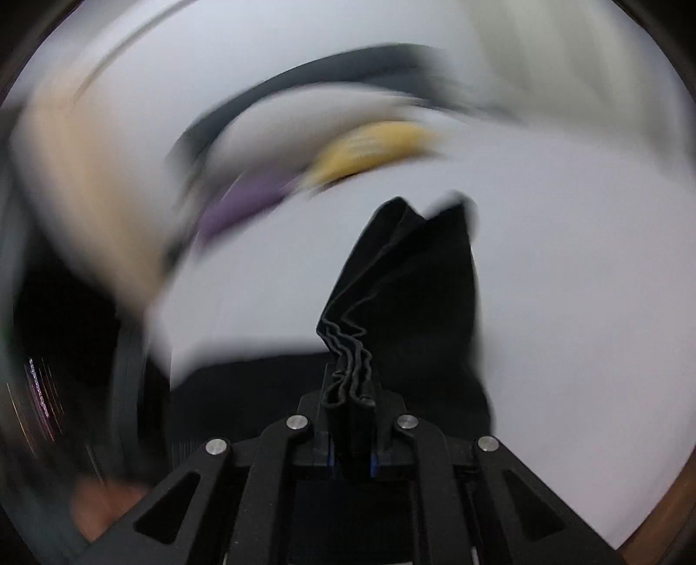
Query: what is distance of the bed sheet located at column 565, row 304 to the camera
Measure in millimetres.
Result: around 187 mm
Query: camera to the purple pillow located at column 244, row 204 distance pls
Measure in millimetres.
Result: around 878 mm
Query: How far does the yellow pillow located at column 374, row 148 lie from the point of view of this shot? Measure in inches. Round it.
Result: around 29 in
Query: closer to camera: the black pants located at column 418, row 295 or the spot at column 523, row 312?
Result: the black pants located at column 418, row 295
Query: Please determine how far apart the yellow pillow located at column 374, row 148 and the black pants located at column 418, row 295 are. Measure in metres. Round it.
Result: around 0.74 m
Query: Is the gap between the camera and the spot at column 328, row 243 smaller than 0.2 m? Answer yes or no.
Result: no
